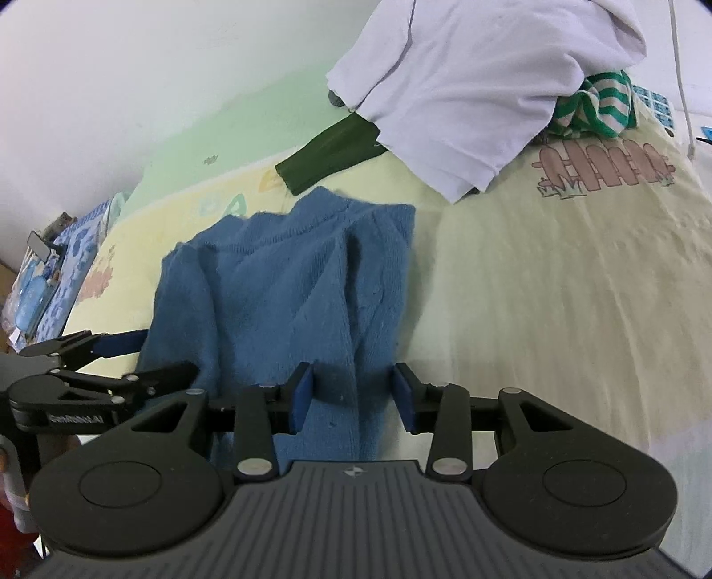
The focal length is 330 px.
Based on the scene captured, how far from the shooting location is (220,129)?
46.7 centimetres

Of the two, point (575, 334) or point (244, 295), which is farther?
point (244, 295)

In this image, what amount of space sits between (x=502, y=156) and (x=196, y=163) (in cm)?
42.8

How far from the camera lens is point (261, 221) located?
0.868ft

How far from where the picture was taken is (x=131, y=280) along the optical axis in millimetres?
337

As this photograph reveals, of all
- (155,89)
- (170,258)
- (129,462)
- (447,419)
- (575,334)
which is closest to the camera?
(129,462)

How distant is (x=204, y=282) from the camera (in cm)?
24.1

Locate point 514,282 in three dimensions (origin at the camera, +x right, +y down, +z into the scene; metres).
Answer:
(0.088, -0.006, 0.171)

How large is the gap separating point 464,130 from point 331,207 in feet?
0.373

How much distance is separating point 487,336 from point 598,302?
0.220 ft

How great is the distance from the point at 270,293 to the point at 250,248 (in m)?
0.056

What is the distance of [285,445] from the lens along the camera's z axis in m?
0.147

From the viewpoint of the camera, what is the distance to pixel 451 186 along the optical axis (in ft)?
0.694

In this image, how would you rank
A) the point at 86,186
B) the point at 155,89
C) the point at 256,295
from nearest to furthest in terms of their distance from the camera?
1. the point at 256,295
2. the point at 155,89
3. the point at 86,186

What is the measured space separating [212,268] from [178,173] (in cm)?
29.4

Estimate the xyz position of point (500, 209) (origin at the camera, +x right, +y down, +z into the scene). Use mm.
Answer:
(94, -55, 198)

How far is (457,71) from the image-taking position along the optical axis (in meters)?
0.215

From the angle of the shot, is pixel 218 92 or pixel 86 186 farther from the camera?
pixel 86 186

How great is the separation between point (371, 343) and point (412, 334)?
1.22 inches

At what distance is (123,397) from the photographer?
141 millimetres

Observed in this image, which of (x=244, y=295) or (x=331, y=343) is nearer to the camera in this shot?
(x=331, y=343)

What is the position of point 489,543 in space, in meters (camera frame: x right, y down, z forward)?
(0.020, 0.038, 0.037)

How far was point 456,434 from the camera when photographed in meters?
0.068
